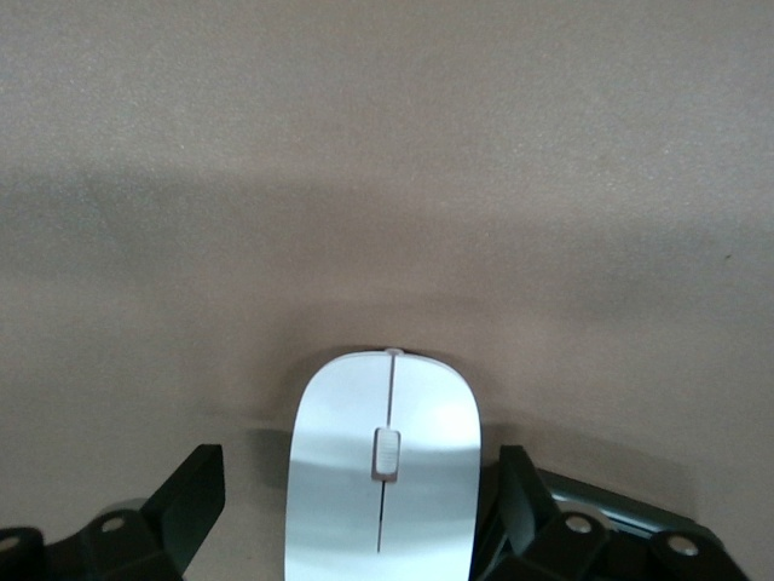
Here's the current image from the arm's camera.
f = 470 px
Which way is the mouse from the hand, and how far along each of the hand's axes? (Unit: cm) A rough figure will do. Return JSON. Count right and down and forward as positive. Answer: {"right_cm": 1, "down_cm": -2, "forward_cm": -3}
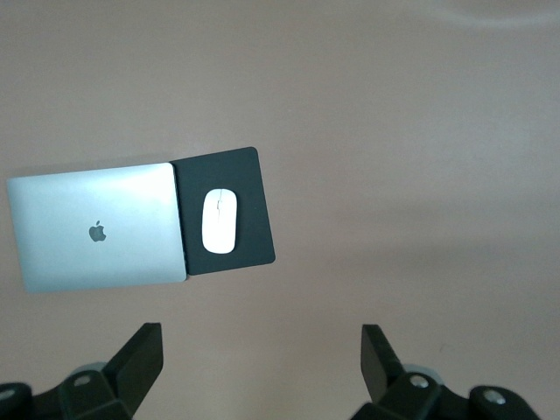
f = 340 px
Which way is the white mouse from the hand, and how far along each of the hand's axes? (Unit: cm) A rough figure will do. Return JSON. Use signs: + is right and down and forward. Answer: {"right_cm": -10, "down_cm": -5, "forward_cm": 43}
